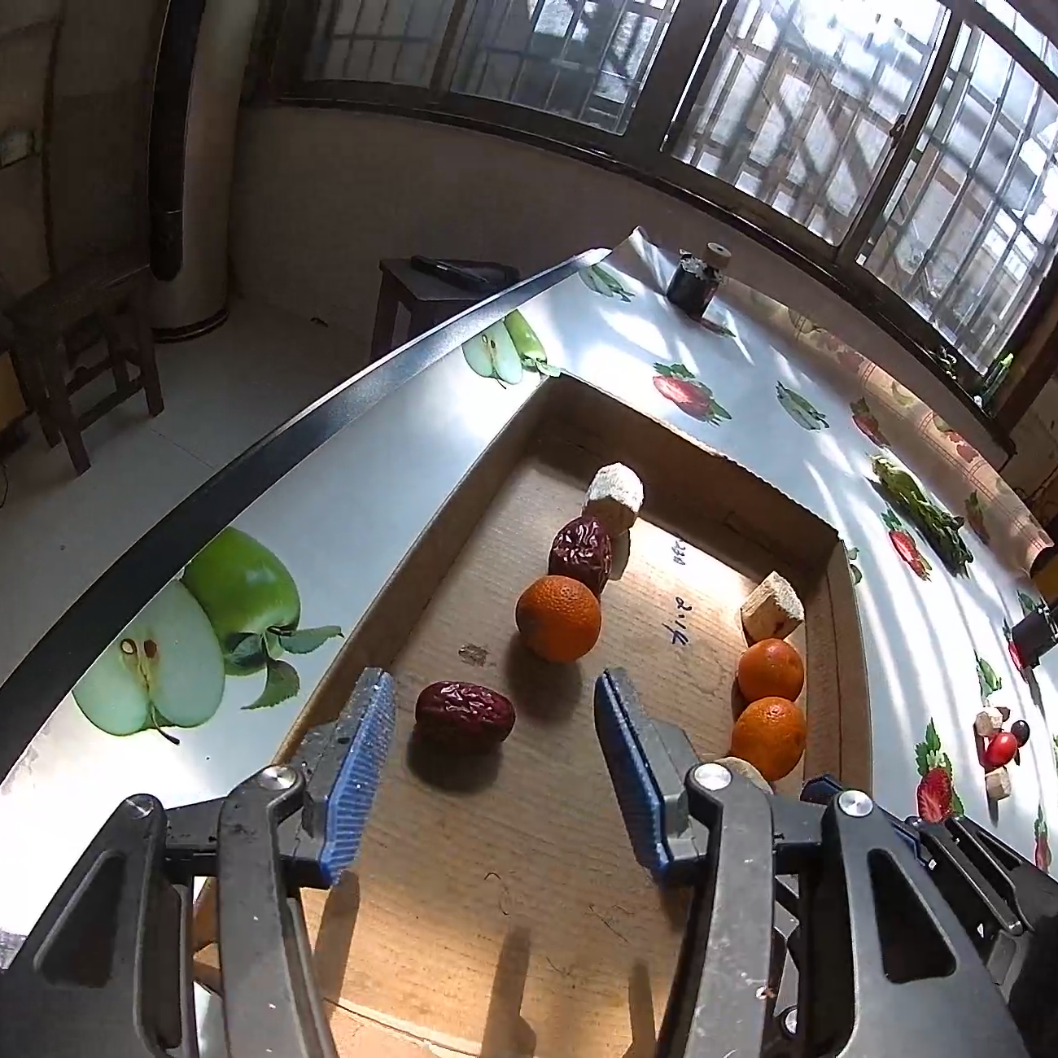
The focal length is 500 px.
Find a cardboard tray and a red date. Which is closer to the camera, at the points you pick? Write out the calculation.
Cardboard tray: pixel (495, 916), depth ≈ 12.6 cm
Red date: pixel (467, 718), depth ≈ 15.3 cm
Compare the depths: 12.6 < 15.3
Answer: cardboard tray
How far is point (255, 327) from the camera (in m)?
1.544
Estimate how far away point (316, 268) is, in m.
1.432
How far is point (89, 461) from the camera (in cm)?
101.2
